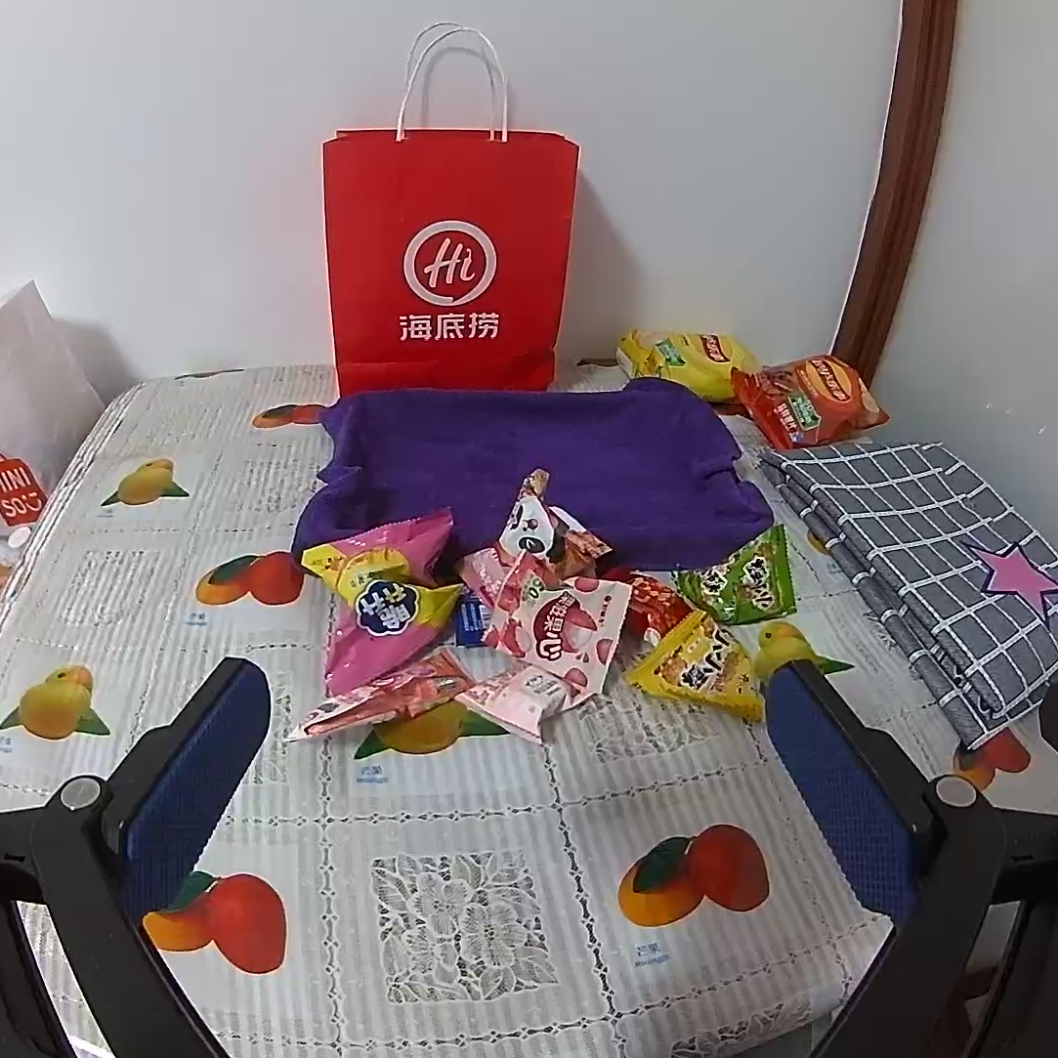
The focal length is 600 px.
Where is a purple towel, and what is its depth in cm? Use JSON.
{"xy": [640, 460], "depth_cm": 54.8}
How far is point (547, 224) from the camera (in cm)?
51.0
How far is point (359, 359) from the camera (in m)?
0.569
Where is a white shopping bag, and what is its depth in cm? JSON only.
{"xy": [21, 425], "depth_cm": 47.4}
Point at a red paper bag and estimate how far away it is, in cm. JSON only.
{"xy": [444, 231], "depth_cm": 49.7}
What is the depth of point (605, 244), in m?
0.652
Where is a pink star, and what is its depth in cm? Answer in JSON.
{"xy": [1015, 574], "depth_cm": 40.3}
